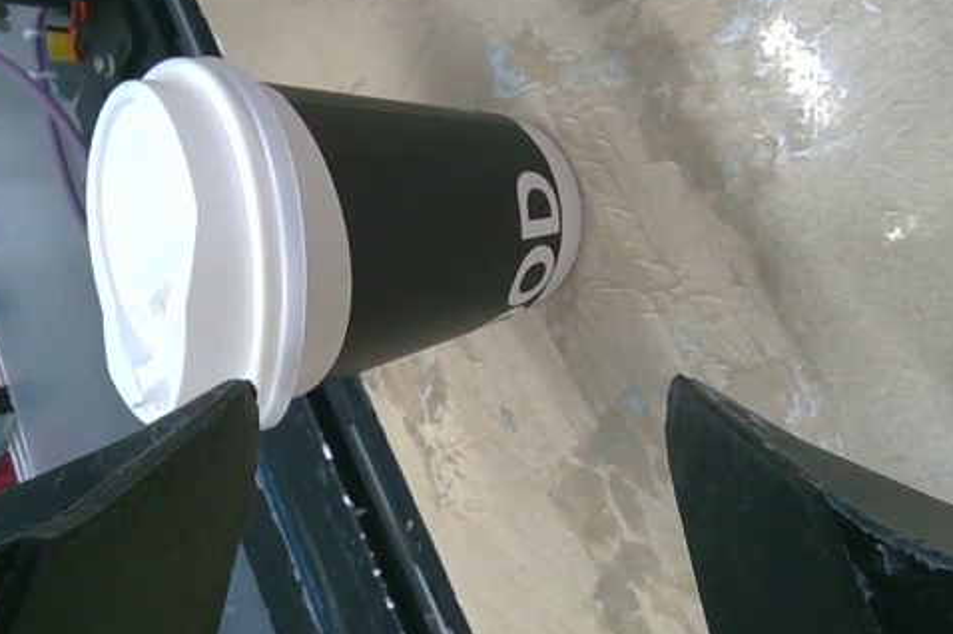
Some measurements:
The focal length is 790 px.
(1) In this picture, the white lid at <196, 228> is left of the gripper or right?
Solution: It's left for the white lid at <196, 228>.
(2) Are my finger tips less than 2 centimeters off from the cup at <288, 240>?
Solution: no
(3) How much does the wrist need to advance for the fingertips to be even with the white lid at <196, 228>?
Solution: The white lid at <196, 228> is 27 millimeters ahead.
